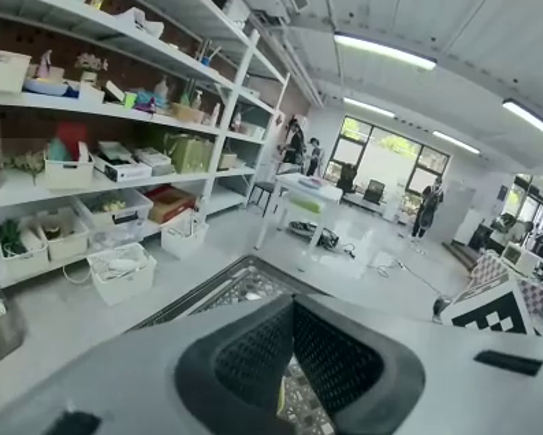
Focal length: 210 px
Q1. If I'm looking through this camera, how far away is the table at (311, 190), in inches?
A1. 70.2 in

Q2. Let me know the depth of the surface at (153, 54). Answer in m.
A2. 1.064 m

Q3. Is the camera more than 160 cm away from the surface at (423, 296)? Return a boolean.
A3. True

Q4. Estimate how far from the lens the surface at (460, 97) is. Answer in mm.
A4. 2227 mm

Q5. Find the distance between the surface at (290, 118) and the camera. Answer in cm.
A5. 488.9 cm

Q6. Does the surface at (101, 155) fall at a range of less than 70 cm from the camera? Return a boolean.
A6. False

